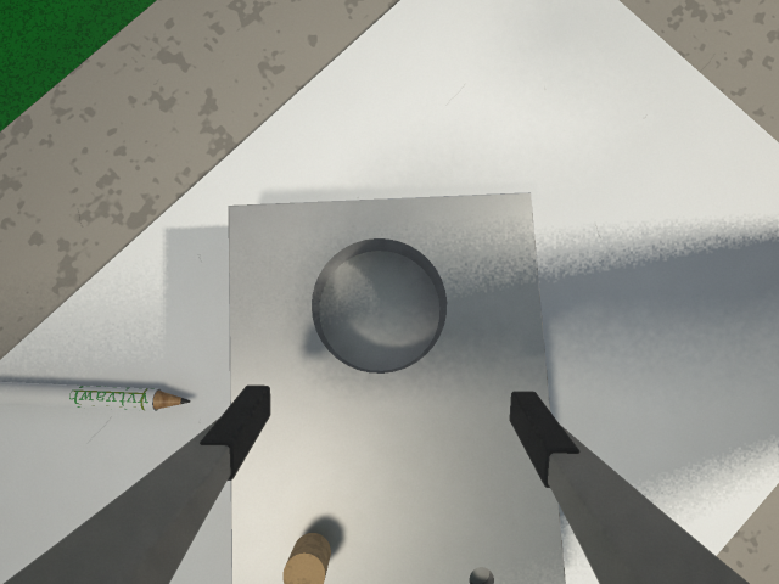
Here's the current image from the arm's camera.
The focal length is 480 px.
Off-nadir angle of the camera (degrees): 7
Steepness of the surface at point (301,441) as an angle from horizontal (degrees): 0
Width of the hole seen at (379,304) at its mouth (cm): 5.2
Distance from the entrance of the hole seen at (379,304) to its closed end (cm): 2.3
